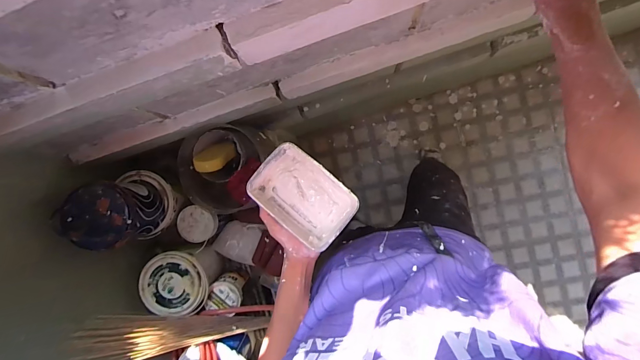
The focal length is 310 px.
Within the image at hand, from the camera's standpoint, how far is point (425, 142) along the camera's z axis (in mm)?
1475

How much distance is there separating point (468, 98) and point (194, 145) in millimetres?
1232

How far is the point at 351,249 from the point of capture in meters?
0.577

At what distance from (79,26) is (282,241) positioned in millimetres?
400

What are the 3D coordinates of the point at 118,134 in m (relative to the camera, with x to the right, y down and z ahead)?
(-0.501, -0.112, 0.784)

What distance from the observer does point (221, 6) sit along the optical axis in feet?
1.446

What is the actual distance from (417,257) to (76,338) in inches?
27.72

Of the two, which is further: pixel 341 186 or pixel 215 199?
pixel 215 199

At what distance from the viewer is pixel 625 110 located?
32.7cm

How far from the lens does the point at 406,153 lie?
148.7 centimetres

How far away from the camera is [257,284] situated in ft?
3.354

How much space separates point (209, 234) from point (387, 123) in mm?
978

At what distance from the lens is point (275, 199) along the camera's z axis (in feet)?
1.833

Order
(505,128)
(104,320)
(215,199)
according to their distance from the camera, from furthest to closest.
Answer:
(505,128)
(215,199)
(104,320)

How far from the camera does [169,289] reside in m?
0.844

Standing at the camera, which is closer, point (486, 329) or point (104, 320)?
point (486, 329)

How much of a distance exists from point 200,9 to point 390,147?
117.2 cm

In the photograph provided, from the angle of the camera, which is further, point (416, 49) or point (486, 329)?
point (416, 49)

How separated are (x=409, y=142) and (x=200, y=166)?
39.19 inches

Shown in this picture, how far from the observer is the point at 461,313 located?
14.11 inches

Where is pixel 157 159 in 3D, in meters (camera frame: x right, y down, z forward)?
(-0.539, -0.070, 1.044)

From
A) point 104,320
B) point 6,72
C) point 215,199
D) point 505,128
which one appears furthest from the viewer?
point 505,128

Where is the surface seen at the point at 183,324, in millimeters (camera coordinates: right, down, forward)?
(-348, 368, 804)
